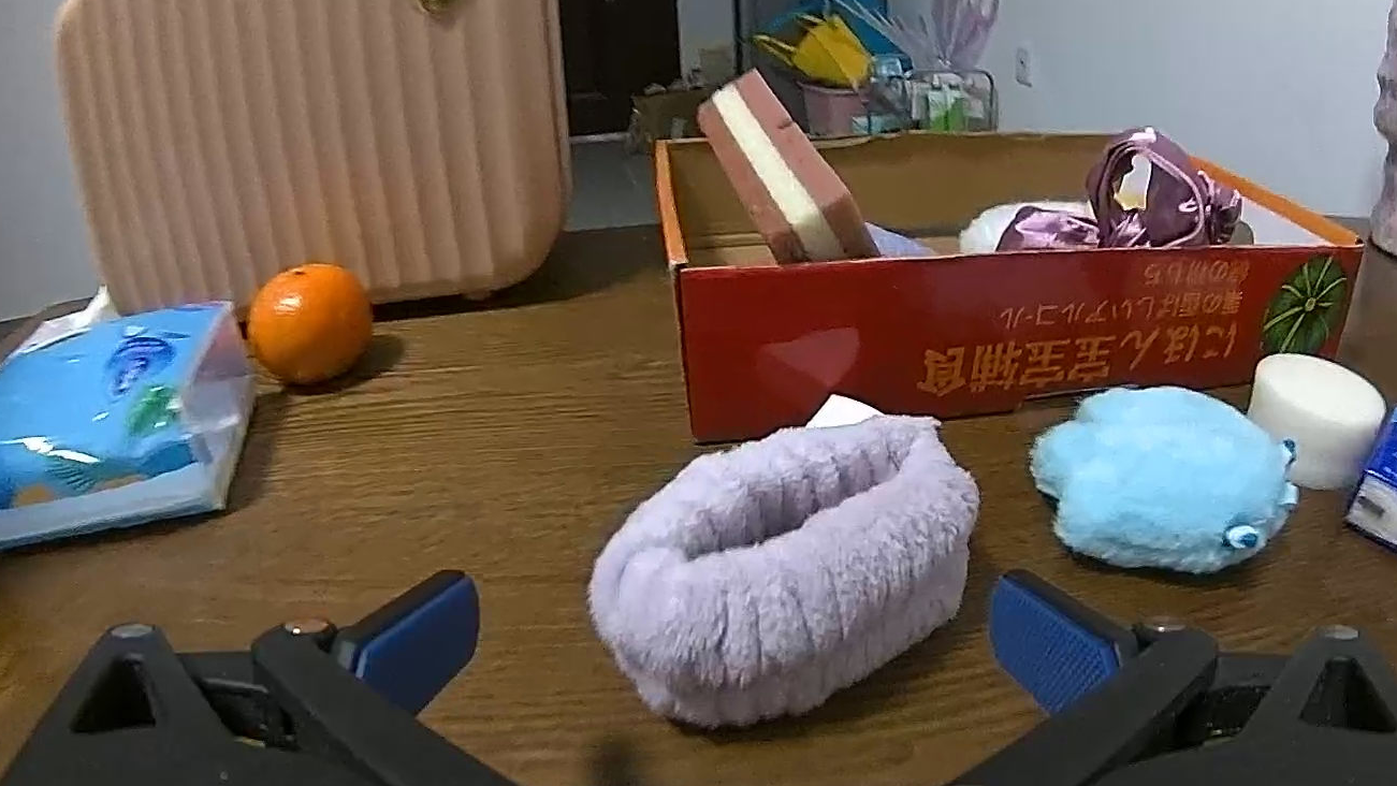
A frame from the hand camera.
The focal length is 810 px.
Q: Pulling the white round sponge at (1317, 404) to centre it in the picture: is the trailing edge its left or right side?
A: Right
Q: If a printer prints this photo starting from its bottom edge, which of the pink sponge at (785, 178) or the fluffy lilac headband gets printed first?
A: The fluffy lilac headband
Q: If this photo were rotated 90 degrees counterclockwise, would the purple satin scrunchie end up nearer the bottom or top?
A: Top
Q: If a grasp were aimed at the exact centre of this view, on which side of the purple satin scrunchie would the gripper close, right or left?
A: Left
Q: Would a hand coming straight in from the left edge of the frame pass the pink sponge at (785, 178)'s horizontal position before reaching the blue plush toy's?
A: Yes
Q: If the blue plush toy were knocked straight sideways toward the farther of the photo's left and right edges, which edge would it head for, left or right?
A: Left
